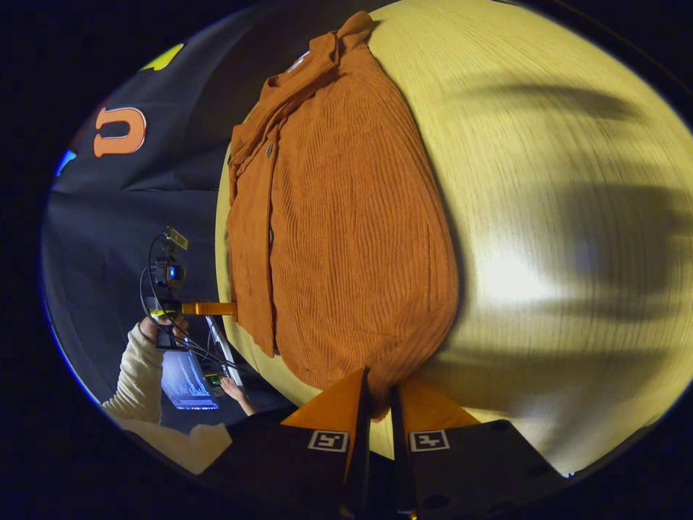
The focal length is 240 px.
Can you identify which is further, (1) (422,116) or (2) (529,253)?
(1) (422,116)

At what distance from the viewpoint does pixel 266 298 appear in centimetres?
26.5

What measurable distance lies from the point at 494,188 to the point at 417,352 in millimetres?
103

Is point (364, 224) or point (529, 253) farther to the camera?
point (364, 224)

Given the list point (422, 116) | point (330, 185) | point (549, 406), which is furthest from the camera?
point (330, 185)

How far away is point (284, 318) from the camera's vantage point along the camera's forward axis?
0.747ft

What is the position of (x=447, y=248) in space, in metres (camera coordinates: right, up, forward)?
(0.048, 0.006, 0.103)

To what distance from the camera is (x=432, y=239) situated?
0.11m

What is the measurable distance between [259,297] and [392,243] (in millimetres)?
225

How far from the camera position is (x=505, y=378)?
0.272ft

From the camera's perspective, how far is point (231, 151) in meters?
0.39

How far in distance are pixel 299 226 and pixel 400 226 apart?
10.7cm

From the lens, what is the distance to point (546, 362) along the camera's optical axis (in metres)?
0.07

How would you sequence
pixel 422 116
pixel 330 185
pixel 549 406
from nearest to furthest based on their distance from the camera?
1. pixel 549 406
2. pixel 422 116
3. pixel 330 185

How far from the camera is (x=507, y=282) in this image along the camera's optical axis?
88 millimetres

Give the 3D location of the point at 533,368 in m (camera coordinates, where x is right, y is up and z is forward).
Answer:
(0.088, -0.061, 0.072)

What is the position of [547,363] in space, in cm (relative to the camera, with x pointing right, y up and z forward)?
(9.2, -5.7, 6.7)

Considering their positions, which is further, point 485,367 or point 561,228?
point 485,367

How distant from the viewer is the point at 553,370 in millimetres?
64

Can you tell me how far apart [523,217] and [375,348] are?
4.62 inches

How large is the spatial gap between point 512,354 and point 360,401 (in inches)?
3.13

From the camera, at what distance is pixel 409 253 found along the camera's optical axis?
11.6 centimetres

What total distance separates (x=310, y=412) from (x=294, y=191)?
0.20 m
